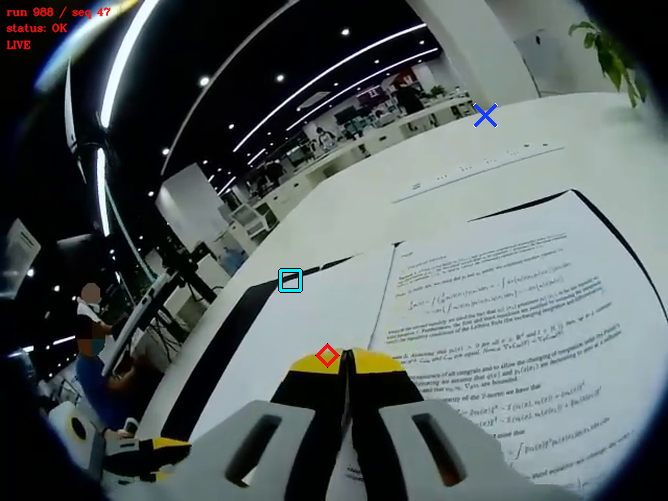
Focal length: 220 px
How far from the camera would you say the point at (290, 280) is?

About 30.2cm

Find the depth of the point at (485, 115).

About 51.7cm

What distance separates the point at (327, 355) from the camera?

About 9.6cm

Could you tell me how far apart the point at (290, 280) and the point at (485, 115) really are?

About 78.8cm

